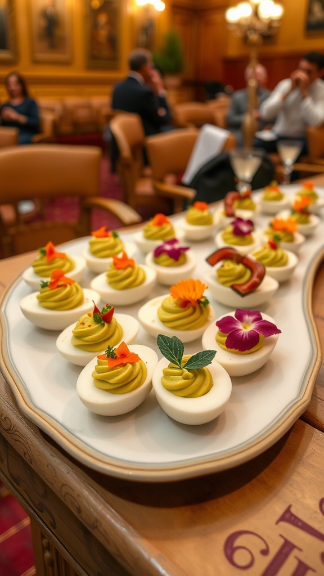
From where this photo was taken, how far away is the herb garnish at <178, 353>? Round it. -> Approximately 33 cm
Find the depth of the deviled egg at <190, 384>. Round it. -> Approximately 32 cm
what is distance of the egg white half at <88, 356> to the camera
Round it. -> Approximately 34 cm
